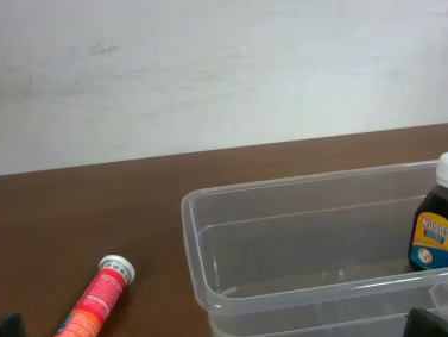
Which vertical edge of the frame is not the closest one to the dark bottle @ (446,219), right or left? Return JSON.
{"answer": "left"}
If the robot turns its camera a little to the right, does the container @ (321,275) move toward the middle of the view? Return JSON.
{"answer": "yes"}
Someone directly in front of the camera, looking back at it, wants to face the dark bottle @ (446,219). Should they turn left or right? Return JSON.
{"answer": "left"}
